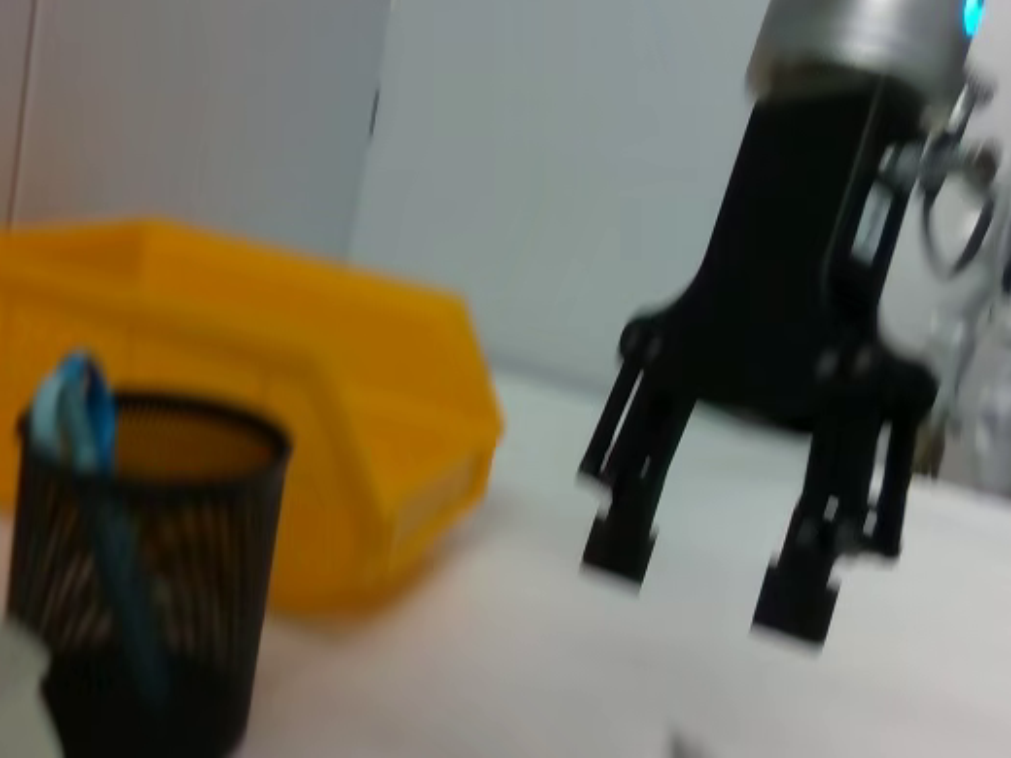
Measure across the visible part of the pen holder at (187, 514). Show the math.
Real size ≈ 7.4 cm
Edges: (12, 568), (266, 586)
Size in the image = √((266 - 12)² + (586 - 568)²) = 255 px
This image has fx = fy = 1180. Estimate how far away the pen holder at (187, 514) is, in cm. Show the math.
Depth = focal length · real size / size in the image = 1180 · 7.4 / 255 = 34.2 cm
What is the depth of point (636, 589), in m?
0.563
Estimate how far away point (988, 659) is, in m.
0.557
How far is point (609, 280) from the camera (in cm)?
88.1
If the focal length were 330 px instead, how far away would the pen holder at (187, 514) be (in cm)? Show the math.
Depth = focal length · real size / size in the image = 330 · 7.4 / 255 = 9.6 cm
